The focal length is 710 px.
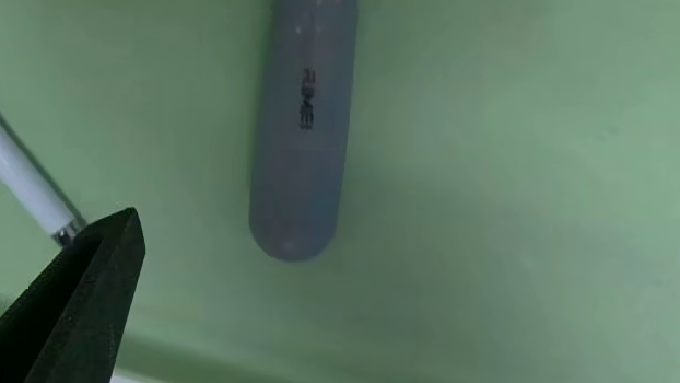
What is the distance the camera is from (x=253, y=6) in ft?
0.610

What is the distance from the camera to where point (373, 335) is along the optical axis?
0.213m

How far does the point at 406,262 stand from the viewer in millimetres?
206

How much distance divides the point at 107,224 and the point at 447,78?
0.356 feet

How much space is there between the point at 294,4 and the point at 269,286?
8.2 cm

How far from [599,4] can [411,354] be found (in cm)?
11.1

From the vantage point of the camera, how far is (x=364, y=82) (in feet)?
0.628

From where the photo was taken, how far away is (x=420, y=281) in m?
0.208

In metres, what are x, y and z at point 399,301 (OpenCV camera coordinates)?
(0.018, 0.033, 0.210)

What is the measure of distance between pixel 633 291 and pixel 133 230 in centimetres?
15.3

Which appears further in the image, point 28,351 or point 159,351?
point 159,351

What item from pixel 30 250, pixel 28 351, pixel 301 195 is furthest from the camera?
pixel 30 250

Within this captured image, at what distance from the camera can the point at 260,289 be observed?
0.210m

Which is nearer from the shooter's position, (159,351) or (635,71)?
(635,71)

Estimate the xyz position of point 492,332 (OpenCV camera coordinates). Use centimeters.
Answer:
(4.6, 4.3, 21.2)

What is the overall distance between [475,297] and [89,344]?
0.449 feet

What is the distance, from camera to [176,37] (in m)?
0.189

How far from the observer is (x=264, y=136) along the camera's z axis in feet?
0.596

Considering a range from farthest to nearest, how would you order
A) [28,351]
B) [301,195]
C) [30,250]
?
1. [30,250]
2. [301,195]
3. [28,351]

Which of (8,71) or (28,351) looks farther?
(8,71)

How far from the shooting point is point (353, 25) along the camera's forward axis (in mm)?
173

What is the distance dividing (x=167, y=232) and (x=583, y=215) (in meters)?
0.119

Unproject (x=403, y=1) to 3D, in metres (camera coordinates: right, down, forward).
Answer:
(0.016, -0.048, 0.185)
